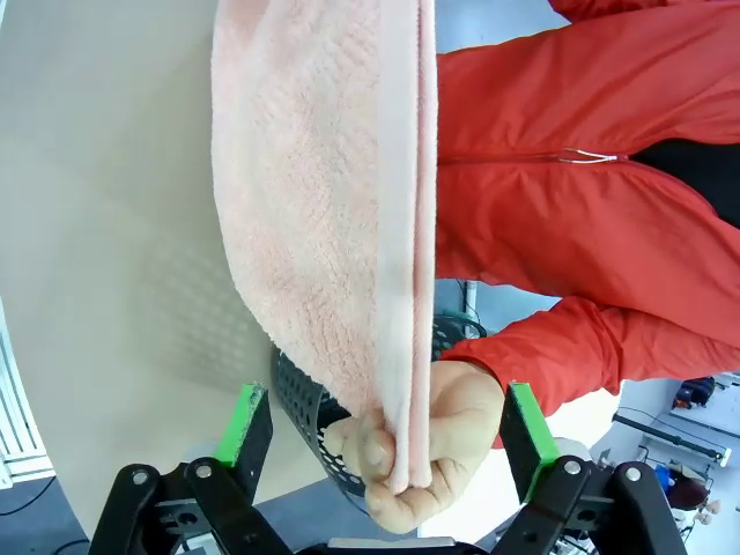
### Please compute the straight-line distance between the spot at x=559, y=17 and the spot at x=690, y=473. (Unit: centimeters)
452.6 centimeters

### I'd like the distance from the camera to the spot at x=583, y=202. (Unit: centimeters)
42.8 centimeters

### Which of these is closer to the viewer: the spot at x=690, y=473 or the spot at x=165, y=251?
the spot at x=165, y=251

### From where this photo was taken, how far away is the spot at x=679, y=58? (Unit: centimeters)
31.0 centimeters

